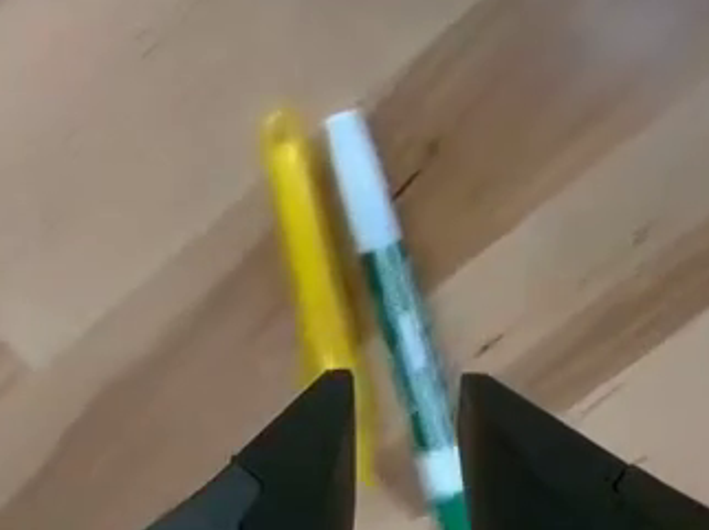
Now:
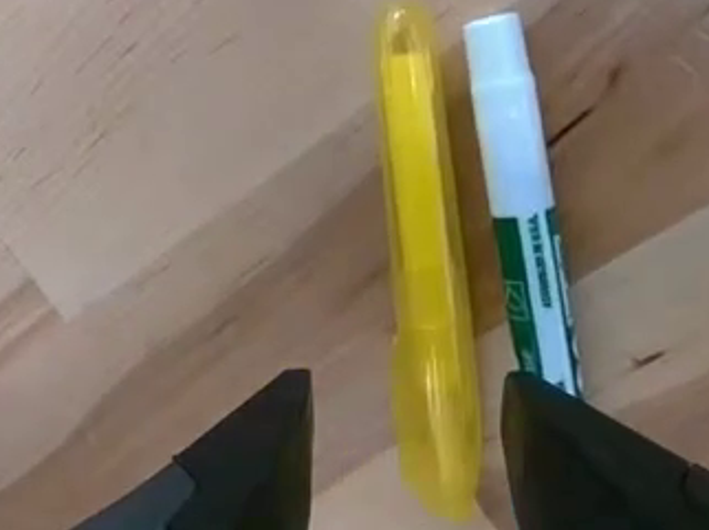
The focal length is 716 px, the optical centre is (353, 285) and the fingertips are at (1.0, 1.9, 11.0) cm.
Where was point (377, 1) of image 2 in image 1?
[260, 108]
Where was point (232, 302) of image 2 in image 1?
[167, 340]
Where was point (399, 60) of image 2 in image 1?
[281, 150]
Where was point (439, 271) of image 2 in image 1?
[329, 303]
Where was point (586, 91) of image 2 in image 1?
[415, 159]
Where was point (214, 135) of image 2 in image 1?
[145, 213]
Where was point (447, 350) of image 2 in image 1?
[343, 359]
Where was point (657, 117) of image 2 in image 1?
[466, 173]
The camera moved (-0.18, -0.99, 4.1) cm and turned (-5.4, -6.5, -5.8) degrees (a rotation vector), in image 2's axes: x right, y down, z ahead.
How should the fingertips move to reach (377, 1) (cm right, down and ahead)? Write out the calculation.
In image 1: (260, 108)
Lens distortion: small
Corrected for the turn = (260, 108) rotated by (5.4, 6.5, 5.8) degrees = (362, 31)
Parallax in y = 31 - 1 = 30 px
Pixels from centre = 31 - 285 = -254 px
Depth = (focal length × move down - pixels from centre × move ahead) / parallax = (716 × (-0.99) - (-254) × 4.1) / 30 = (-708.84 - (-1041.4)) / 30 = 332.56 / 30 = 11.1 cm
Right of the camera = (x - centre x) × depth / focal length = (377 - 353) × 11.1 / 716 = 0.4 cm
Down from the camera = (y - centre y) × depth / focal length = (1 - 285) × 11.1 / 716 = -4.4 cm
Offset = (right, down, depth) - fingertips = (0.4, -4.4, 11.1) - (1.0, 1.9, 11.0) = (-0.6, -6.3, 0.1) cm
Between the fingers? no
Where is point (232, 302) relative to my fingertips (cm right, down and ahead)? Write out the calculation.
In image 1: (167, 340)
Lens distortion: small
Corrected for the turn = (167, 340) rotated by (5.4, 6.5, 5.8) degrees = (251, 257)
Parallax in y = 257 - 302 = -45 px
Pixels from centre = 257 - 285 = -28 px
Depth = (focal length × move down - pixels from centre × move ahead) / parallax = (716 × (-0.99) - (-28) × 4.1) / (-45) = (-708.84 - (-114.8)) / (-45) = -594.04 / (-45) = 13.2 cm
Right of the camera = (x - centre x) × depth / focal length = (232 - 353) × 13.2 / 716 = -2.2 cm
Down from the camera = (y - centre y) × depth / focal length = (302 - 285) × 13.2 / 716 = 0.3 cm
Offset = (right, down, depth) - fingertips = (-2.2, 0.3, 13.2) - (1.0, 1.9, 11.0) = (-3.2, -1.6, 2.2) cm
Between the fingers? no
